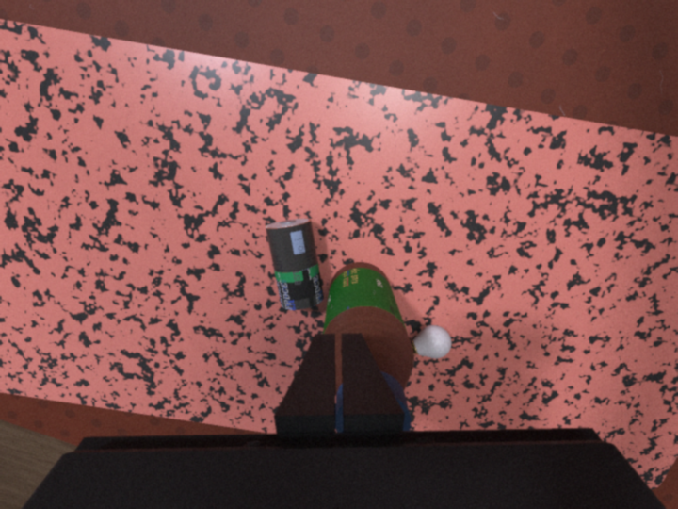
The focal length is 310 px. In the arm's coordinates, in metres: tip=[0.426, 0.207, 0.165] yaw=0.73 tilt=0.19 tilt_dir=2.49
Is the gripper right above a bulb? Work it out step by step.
Bulb: pixel (432, 342)
Where the gripper would land: (343, 243)
Gap right in the picture ≈ 0.068 m
Gap up in the picture ≈ -0.073 m
Picture right, in the arm's axes = (cos(yaw), sin(yaw)) = (cos(0.73), sin(0.73)) = (0.745, 0.667)
Picture up, in the arm's axes = (-sin(yaw), cos(yaw)) = (-0.667, 0.745)
Move = gap right × picture right + gap up × picture up = 0.068 × (0.745, 0.667) + (-0.073) × (-0.667, 0.745) = (0.099, -0.009) m
Goal = tip + move = (0.426, 0.207) + (0.099, -0.009) = (0.525, 0.198) m
Length of the move = √(0.099² + (-0.009)²) = 0.099 m
Lined up (within 0.02 m)? 0.099 ≥ 0.02, so no
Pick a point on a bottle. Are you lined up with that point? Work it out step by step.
Bottle: pixel (378, 324)
Where the gripper would land: (343, 243)
Gap right in the picture ≈ 0.019 m
Gap up in the picture ≈ -0.017 m
Picture right, in the arm's axes = (cos(yaw), sin(yaw)) = (cos(0.73), sin(0.73)) = (0.745, 0.667)
Picture up, in the arm's axes = (-sin(yaw), cos(yaw)) = (-0.667, 0.745)
Move = gap right × picture right + gap up × picture up = 0.019 × (0.745, 0.667) + (-0.017) × (-0.667, 0.745) = (0.025, 0.000) m
Goal = tip + move = (0.426, 0.207) + (0.025, 0.000) = (0.451, 0.207) m
Length of the move = √(0.025² + 0.000²) = 0.025 m
Lined up (within 0.02 m)? 0.025 ≥ 0.02, so no
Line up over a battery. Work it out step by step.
Battery: pixel (295, 263)
Where the gripper would land: (343, 243)
Gap right in the picture ≈ -0.033 m
Gap up in the picture ≈ -0.005 m
Picture right, in the arm's axes = (cos(yaw), sin(yaw)) = (cos(0.73), sin(0.73)) = (0.745, 0.667)
Picture up, in the arm's axes = (-sin(yaw), cos(yaw)) = (-0.667, 0.745)
Move = gap right × picture right + gap up × picture up = -0.033 × (0.745, 0.667) + (-0.005) × (-0.667, 0.745) = (-0.021, -0.026) m
Goal = tip + move = (0.426, 0.207) + (-0.021, -0.026) = (0.405, 0.181) m
Length of the move = √((-0.021)² + (-0.026)²) = 0.033 m
Lined up already (within 0.02 m)? 0.033 ≥ 0.02, so no
